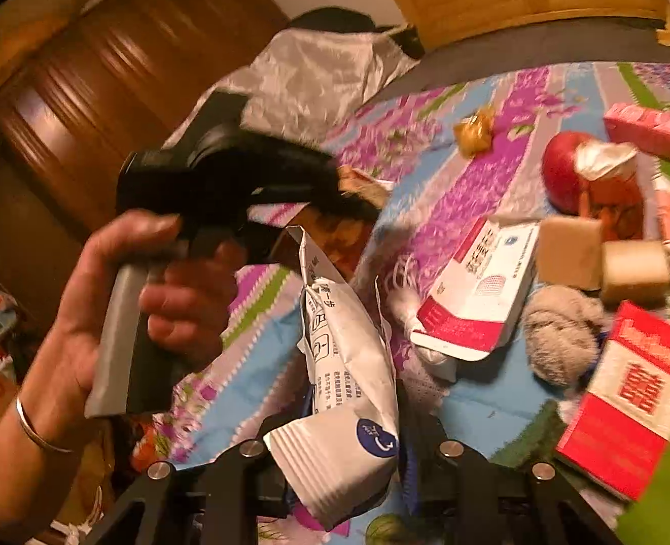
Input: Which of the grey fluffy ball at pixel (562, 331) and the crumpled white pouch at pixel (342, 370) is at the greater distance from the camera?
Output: the grey fluffy ball
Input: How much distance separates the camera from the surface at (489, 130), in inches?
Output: 15.0 inches
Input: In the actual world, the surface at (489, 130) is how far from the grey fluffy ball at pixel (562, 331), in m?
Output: 0.367 meters
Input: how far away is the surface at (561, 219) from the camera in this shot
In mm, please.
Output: 149 millimeters
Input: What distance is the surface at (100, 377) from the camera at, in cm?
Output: 10.9 centimeters
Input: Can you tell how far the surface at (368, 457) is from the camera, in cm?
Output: 7.4 centimeters
